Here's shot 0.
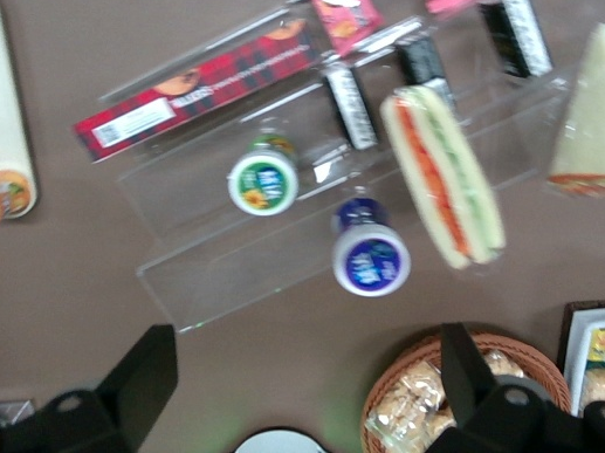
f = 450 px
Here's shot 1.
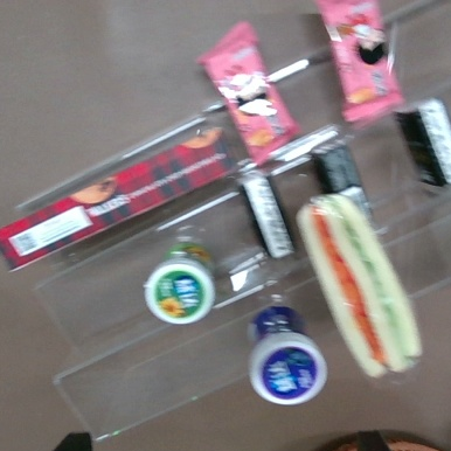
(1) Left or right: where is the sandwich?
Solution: right
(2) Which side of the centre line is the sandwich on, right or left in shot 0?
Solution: right
